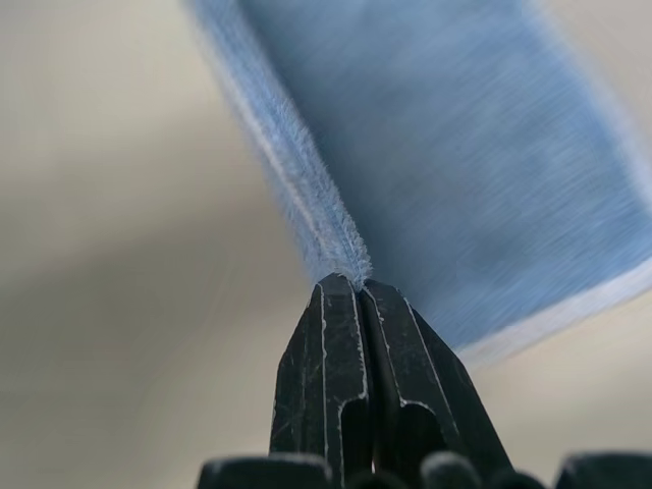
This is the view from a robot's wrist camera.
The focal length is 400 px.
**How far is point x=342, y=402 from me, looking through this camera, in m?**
Approximately 0.058 m.

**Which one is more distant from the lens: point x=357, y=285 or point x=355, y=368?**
Point x=357, y=285.

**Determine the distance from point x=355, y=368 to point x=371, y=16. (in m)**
Approximately 0.176 m.

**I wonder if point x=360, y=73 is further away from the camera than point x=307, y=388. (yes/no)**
Yes.

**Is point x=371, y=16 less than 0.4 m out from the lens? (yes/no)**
Yes.

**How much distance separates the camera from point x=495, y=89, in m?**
Approximately 0.174 m.

